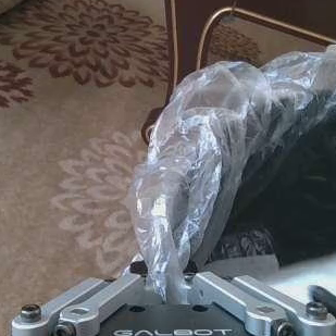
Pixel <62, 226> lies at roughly 67.2 cm from the camera.
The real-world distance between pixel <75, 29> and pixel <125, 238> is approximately 77.3 cm.
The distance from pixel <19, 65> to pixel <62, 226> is 50.3 cm.
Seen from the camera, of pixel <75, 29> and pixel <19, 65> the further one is pixel <75, 29>.
